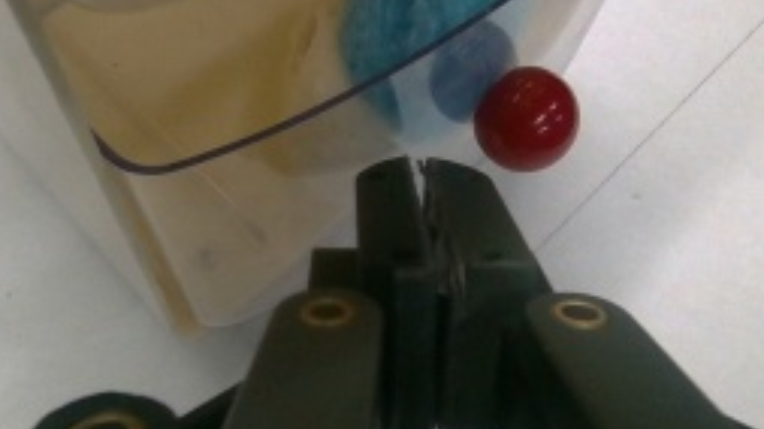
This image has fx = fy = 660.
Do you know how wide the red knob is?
1.8 centimetres

